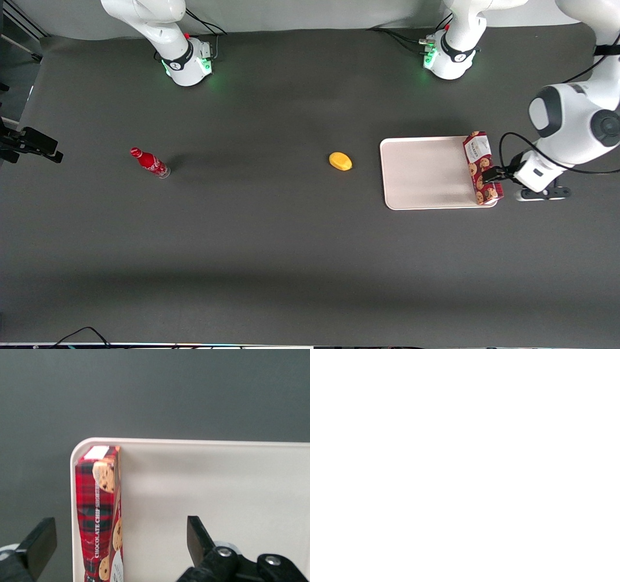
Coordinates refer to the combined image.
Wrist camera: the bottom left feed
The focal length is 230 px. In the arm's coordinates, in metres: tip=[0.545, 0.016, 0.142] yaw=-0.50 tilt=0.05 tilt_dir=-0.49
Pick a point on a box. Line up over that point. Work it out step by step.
Box: at (99, 524)
Going straight down, the gripper lands at: (120, 479)
Error right in the picture ≈ -0.019 m
Error up in the picture ≈ -0.023 m
Picture right, in the arm's axes = (cos(yaw), sin(yaw)) = (cos(-0.50), sin(-0.50)) = (0.878, -0.479)
Picture up, in the arm's axes = (-sin(yaw), cos(yaw)) = (0.479, 0.878)
Move = error right × picture right + error up × picture up = -0.019 × (0.878, -0.479) + (-0.023) × (0.479, 0.878) = (-0.028, -0.011) m
Goal = tip + move = (0.545, 0.016) + (-0.028, -0.011) = (0.517, 0.005) m
Distance to move = √((-0.028)² + (-0.011)²) = 0.030 m
Lined up already (within 0.02 m)? 0.030 ≥ 0.02, so no
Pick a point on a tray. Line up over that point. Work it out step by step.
Tray: at (227, 495)
Going straight down, the gripper lands at: (120, 479)
Error right in the picture ≈ 0.146 m
Error up in the picture ≈ -0.042 m
Picture right, in the arm's axes = (cos(yaw), sin(yaw)) = (cos(-0.50), sin(-0.50)) = (0.878, -0.479)
Picture up, in the arm's axes = (-sin(yaw), cos(yaw)) = (0.479, 0.878)
Move = error right × picture right + error up × picture up = 0.146 × (0.878, -0.479) + (-0.042) × (0.479, 0.878) = (0.108, -0.107) m
Goal = tip + move = (0.545, 0.016) + (0.108, -0.107) = (0.653, -0.091) m
Distance to move = √(0.108² + (-0.107)²) = 0.152 m
Lined up already (within 0.02 m)? 0.152 ≥ 0.02, so no
